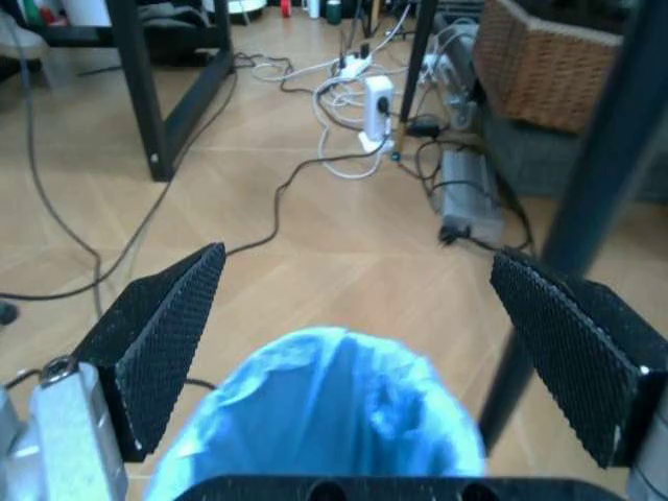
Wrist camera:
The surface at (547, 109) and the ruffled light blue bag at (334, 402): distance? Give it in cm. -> About 88.7 cm.
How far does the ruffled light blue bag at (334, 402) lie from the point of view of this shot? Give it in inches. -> I'd estimate 14.4 in.
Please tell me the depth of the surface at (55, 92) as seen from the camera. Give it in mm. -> Estimated at 1392 mm.
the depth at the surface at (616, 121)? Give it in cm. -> The surface at (616, 121) sits about 25.1 cm away.
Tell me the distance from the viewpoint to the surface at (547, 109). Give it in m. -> It's about 0.904 m away.
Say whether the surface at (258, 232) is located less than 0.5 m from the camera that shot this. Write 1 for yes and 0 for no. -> 0
